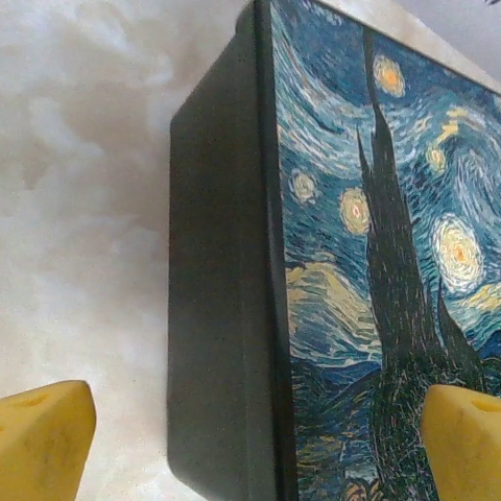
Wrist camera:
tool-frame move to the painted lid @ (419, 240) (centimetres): right: 6, then up: 1, then forward: 7
